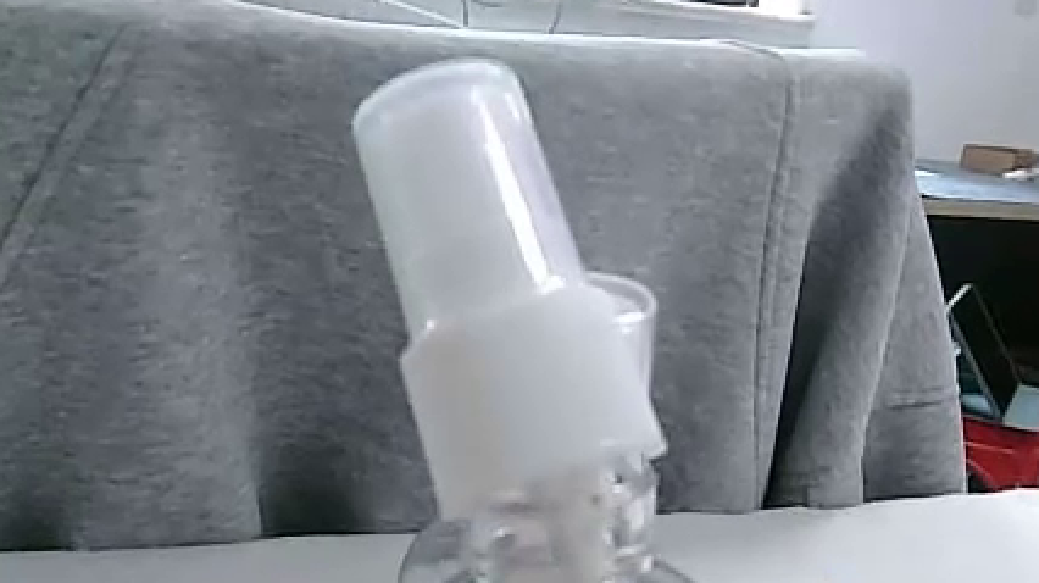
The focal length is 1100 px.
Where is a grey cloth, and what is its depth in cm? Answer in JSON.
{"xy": [57, 284], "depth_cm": 33.4}
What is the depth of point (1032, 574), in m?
0.41
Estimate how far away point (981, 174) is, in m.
1.97
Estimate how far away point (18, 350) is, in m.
0.34
